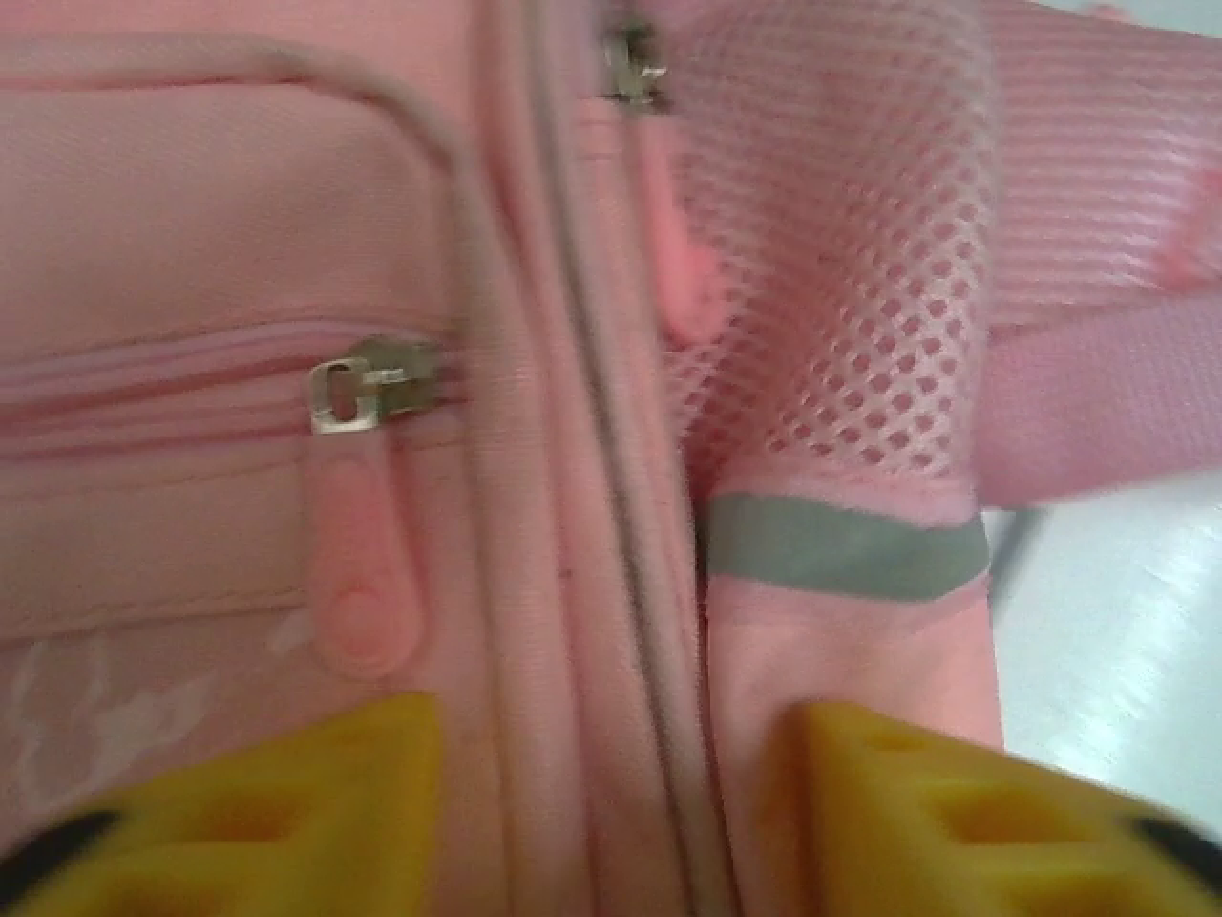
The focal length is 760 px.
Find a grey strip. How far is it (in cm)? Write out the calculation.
Location: (841, 545)
Opposite edges: (704, 536), (988, 561)
Apparent size = sqrt((988 - 704)^2 + (561 - 536)^2) = 285 px
Real size ≈ 3.5 cm
Distance = focal length * real size / apparent size = 760 * 3.5 / 285 = 9.3 cm
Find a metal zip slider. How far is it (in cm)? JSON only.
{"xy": [365, 392], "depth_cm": 9.4}
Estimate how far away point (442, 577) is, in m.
0.09
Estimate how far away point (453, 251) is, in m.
0.10
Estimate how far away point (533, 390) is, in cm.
9.1
